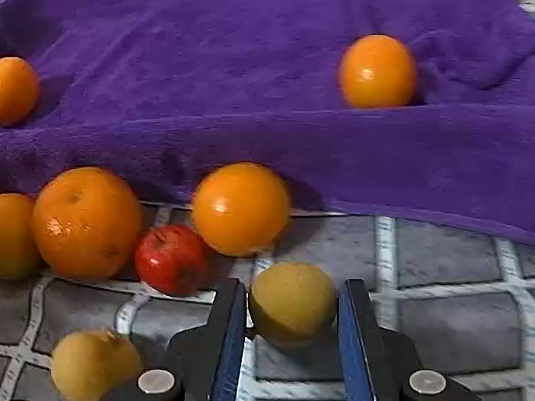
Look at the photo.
Q: If the frame were rotated by two half-turns, where would the yellow fruit @ 292,304 sit relative to the red fruit @ 173,259, right or left?
A: right
Q: Keeping the yellow fruit @ 292,304 visible while masking the red fruit @ 173,259, from which side of the image should a card slide in: right or left?
A: left
